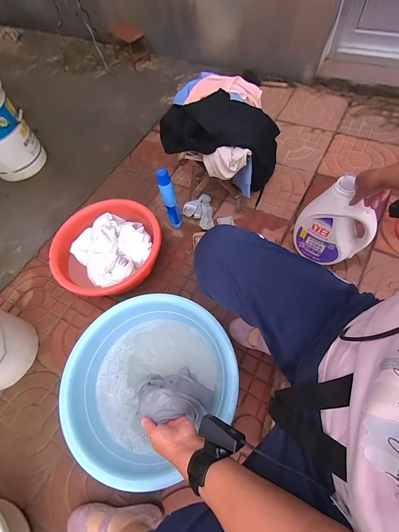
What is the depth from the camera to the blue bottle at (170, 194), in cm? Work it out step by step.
Edges: (159, 167), (179, 228)
True size across the view ≈ 23.6 cm
Size in pixels = sqrt((179 - 159)^2 + (228 - 167)^2) = 64 px
Focal length ≈ 240 px
Distance = focal length * true size / size in pixels = 240 * 23.6 / 64 = 88.5 cm
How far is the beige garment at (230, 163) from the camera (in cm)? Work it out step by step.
Edges: (202, 156), (250, 156)
True size across the view ≈ 16.1 cm
Size in pixels = 250 - 202 = 48 px
Distance = focal length * true size / size in pixels = 240 * 16.1 / 48 = 80.5 cm
